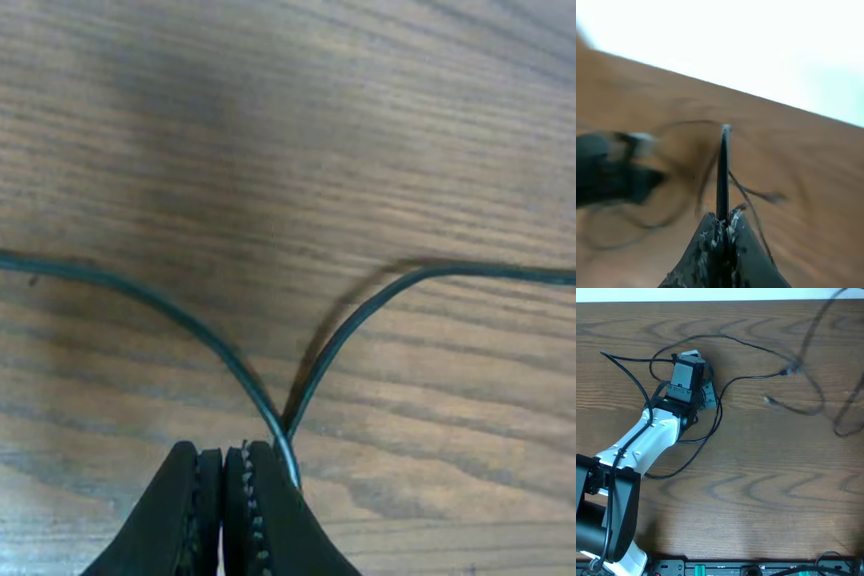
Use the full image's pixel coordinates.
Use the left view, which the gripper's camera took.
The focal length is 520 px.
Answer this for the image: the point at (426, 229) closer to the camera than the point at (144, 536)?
no
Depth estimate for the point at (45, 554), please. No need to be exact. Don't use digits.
fourteen centimetres
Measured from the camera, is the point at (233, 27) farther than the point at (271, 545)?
yes
